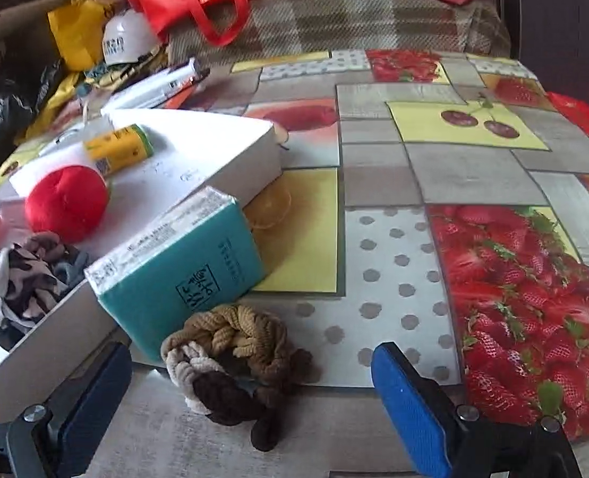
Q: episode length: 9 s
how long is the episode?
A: 9 seconds
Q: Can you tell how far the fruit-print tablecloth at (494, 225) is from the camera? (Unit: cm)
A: About 18.2 centimetres.
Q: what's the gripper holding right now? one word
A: Nothing
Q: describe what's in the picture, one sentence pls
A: Two blue-and-black gripper fingers reach over a table with a fruit and tile print, where a brown and white braided loop sits in front of a teal box leaning on a white tray of assorted items.
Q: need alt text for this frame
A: A robot gripper open over a fruit-patterned tabletop, near a teal box and a braided loop of cord.
